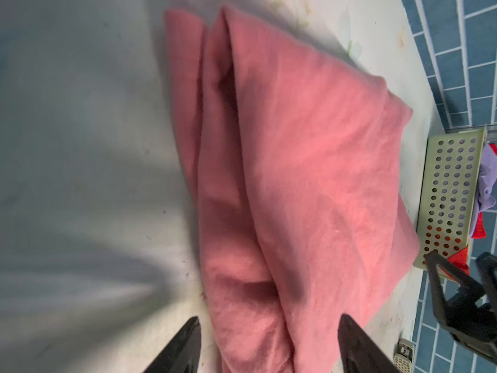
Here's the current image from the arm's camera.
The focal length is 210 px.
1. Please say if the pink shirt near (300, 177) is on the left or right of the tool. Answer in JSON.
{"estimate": "right"}
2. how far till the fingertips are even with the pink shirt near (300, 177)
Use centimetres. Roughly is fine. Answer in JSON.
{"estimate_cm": 5}
